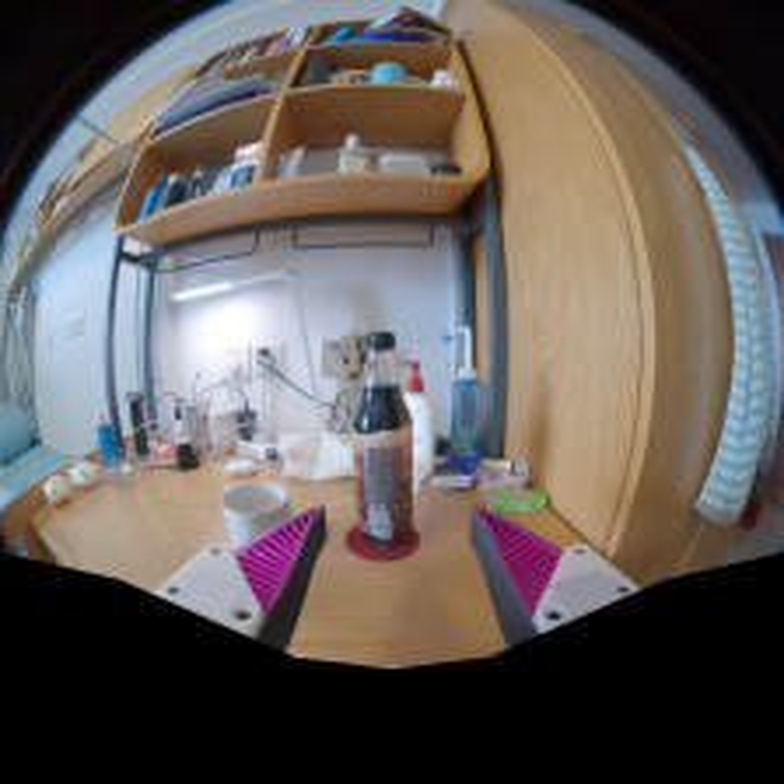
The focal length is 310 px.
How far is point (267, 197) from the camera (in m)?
0.451
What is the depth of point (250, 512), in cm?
33.0
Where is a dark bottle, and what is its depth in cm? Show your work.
Pixel: (383, 425)
Edges: (355, 439), (411, 439)
Span in the image = 411 − 355 = 56 px
True span ≈ 5.7 cm
Depth = focal length × true span / span in the image = 310 × 5.7 / 56 = 31.6 cm
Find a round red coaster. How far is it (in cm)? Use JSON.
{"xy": [358, 544], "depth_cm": 32.9}
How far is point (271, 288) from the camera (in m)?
0.694
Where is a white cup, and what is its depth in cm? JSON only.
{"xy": [250, 516], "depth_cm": 26.5}
